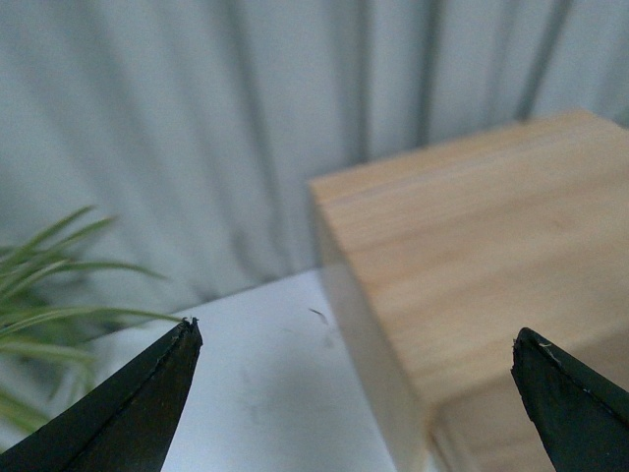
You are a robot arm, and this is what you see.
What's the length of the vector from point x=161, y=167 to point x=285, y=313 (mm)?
~257 mm
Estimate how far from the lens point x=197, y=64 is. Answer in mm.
360 mm.
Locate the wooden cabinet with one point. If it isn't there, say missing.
x=491, y=226
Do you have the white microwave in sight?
No
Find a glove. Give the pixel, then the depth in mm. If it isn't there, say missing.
missing
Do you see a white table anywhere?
Yes
